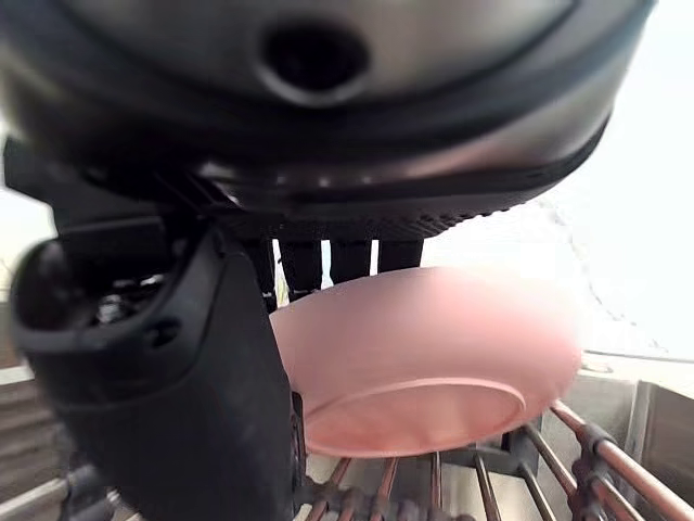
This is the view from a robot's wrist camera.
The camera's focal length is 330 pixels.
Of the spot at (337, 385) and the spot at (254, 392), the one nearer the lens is the spot at (254, 392).
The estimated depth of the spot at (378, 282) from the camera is 10.3 centimeters.
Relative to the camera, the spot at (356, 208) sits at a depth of 6.6 centimeters.
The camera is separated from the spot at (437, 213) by 6.9 centimeters.
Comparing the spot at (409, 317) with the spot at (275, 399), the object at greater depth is the spot at (409, 317).
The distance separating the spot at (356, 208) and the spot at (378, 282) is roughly 4.1 centimeters.
